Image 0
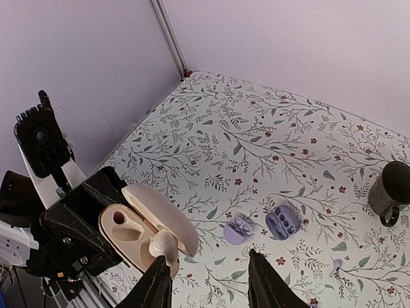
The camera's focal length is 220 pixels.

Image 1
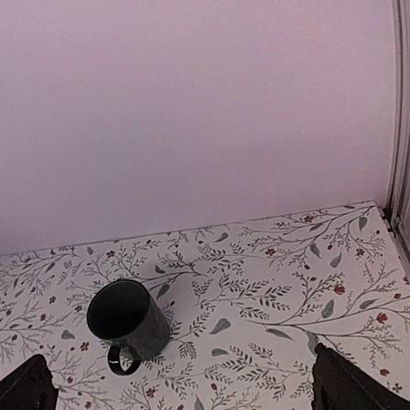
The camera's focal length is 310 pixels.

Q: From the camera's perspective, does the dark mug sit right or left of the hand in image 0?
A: Right
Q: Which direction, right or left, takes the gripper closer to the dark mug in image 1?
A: Left
